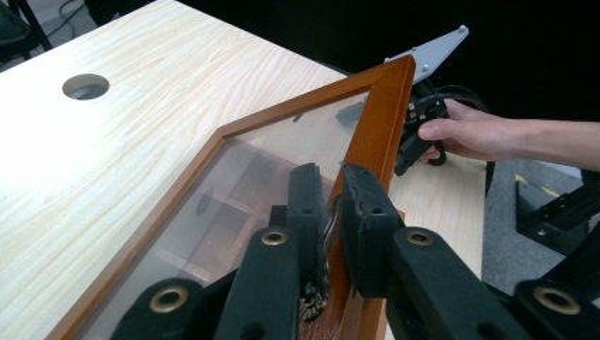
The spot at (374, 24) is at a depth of 26 inches.
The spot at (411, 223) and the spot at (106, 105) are 15 inches apart.
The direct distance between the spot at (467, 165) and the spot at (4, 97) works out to 23 inches.
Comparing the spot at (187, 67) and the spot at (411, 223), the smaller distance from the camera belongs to the spot at (411, 223).
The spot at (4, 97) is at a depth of 14 inches.
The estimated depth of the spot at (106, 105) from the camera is 15 inches.
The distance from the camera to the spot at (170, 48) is 18 inches.
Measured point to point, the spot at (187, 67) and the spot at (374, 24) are 17 inches apart.
